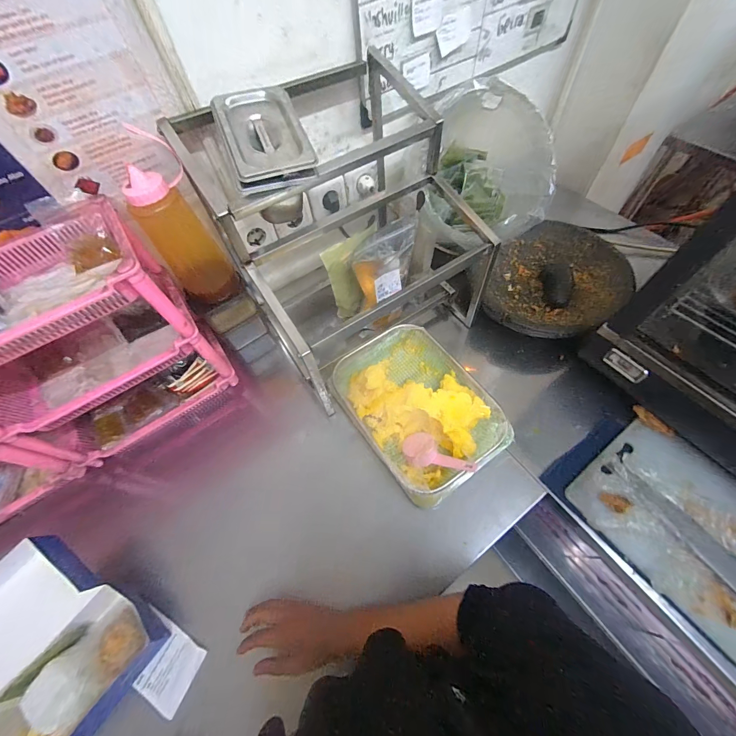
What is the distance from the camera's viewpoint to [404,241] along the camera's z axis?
0.589m

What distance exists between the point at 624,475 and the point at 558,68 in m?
0.952

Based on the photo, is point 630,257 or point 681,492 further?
point 630,257

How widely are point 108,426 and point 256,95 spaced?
2.006ft

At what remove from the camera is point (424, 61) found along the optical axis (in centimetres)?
59.9

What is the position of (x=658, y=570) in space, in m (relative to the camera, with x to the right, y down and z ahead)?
(0.401, 0.280, 0.443)

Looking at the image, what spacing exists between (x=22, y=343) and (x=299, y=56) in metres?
0.561

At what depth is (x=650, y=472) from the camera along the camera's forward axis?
1.630ft

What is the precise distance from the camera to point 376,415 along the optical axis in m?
0.570

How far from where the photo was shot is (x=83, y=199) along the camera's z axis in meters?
0.452

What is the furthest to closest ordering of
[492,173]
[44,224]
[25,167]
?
[492,173], [44,224], [25,167]

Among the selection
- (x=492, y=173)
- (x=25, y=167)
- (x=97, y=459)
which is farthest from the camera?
(x=492, y=173)

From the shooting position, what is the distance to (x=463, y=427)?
54.3 cm

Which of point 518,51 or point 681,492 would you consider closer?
point 681,492

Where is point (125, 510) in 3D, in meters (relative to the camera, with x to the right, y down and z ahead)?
(-0.560, 0.329, 0.741)

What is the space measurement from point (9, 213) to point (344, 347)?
21.26 inches

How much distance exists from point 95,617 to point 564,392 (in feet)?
2.855

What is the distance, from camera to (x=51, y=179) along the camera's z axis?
429 mm

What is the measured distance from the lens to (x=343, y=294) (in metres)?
0.635

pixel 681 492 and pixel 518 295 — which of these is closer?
pixel 681 492

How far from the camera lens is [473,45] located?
2.075 feet

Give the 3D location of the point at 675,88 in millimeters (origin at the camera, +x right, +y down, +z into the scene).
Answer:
(774, -706, 809)

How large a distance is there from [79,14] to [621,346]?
81.7 centimetres
